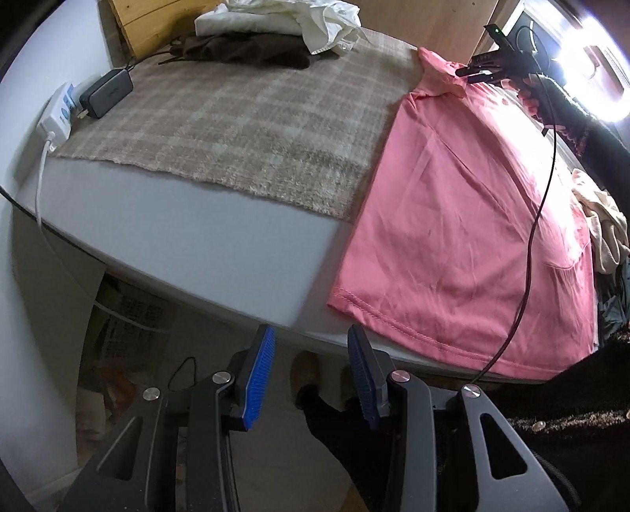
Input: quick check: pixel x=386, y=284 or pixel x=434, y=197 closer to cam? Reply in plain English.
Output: Pixel x=386, y=284 sits closer.
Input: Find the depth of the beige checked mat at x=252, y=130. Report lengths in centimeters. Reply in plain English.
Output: It's 18.3 centimeters away.
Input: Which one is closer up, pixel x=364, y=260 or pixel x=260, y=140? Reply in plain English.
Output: Should be pixel x=364, y=260.
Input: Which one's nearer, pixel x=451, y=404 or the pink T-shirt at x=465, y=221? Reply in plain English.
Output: Pixel x=451, y=404 is in front.
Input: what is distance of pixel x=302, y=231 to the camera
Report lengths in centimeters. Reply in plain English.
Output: It's 16.1 centimeters away.
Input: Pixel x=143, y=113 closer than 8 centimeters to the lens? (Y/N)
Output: N.
